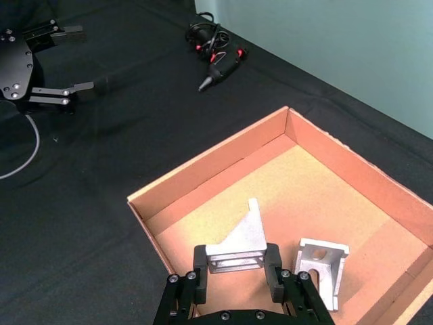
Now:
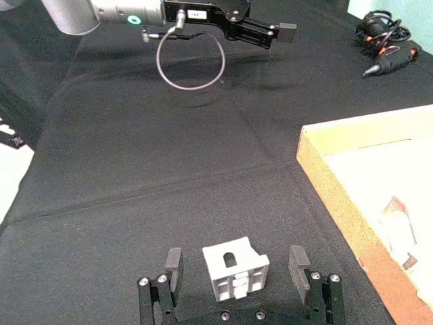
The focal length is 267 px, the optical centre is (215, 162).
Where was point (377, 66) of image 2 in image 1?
[210, 78]
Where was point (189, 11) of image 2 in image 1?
out of view
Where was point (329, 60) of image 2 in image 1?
[168, 77]
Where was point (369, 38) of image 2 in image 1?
[198, 47]
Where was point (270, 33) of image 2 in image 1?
[66, 101]
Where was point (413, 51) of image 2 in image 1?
[240, 52]
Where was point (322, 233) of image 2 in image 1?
hidden
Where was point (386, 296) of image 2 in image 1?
out of view
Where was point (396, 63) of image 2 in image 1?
[225, 70]
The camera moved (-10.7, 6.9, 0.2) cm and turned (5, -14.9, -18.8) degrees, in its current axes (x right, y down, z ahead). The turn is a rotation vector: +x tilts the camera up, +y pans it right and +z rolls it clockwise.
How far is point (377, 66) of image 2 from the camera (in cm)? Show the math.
Same point in image 1: (210, 78)
Lens distortion: small
Without the rotation = (210, 78) rotated by (-5, 14.9, 18.8) degrees = (303, 114)
Disparity in x = 303 − 377 = -74 px
Pixels from centre = 303 − 215 = 88 px
Depth = (focal length × move right − pixels from centre × move ahead) ÷ disparity = (267 × (-10.7) − 88 × 0.2) ÷ (-74) = (-2856.9 − 17.6) ÷ (-74) = -2874.5 ÷ (-74) = 38.8 cm
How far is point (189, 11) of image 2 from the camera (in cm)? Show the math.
Same point in image 1: out of view, so can't triangulate
Estimated depth ≈ 29.5 cm
